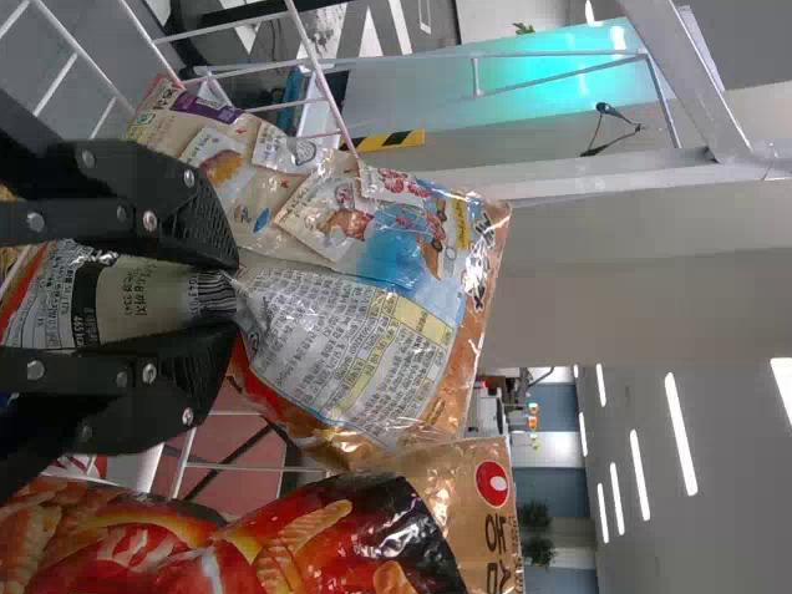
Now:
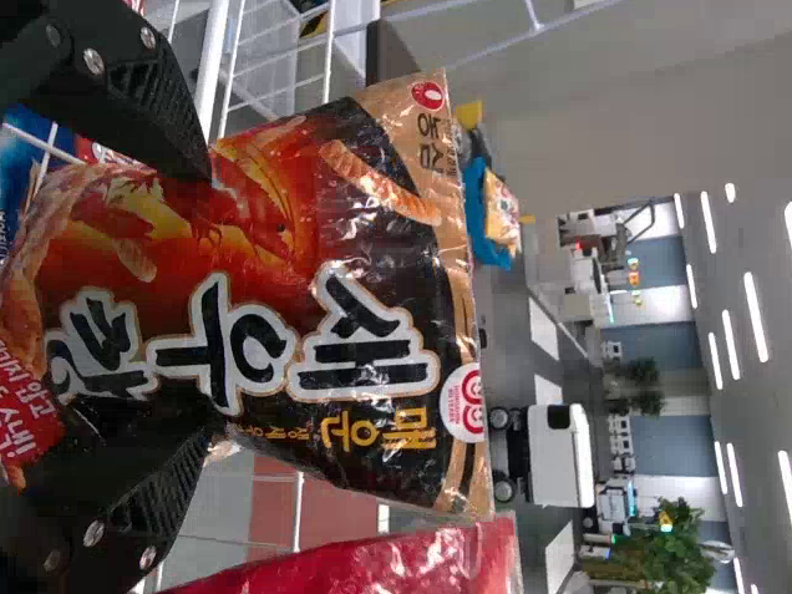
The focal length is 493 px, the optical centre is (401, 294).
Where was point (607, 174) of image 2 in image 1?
[526, 341]
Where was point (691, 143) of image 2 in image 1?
[602, 327]
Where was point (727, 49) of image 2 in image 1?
[636, 258]
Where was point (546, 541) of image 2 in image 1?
out of view
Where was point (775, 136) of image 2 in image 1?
[669, 333]
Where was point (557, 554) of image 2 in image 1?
out of view
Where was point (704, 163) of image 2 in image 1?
[611, 345]
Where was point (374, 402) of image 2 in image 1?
out of view
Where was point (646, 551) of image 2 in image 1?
out of view
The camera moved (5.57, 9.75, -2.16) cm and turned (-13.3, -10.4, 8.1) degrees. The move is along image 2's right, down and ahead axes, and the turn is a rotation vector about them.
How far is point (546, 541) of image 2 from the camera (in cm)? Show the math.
Same point in image 1: out of view, so can't triangulate
Depth ≈ 507.1 cm
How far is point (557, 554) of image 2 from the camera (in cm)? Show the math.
Same point in image 1: out of view, so can't triangulate
Depth ≈ 543.5 cm
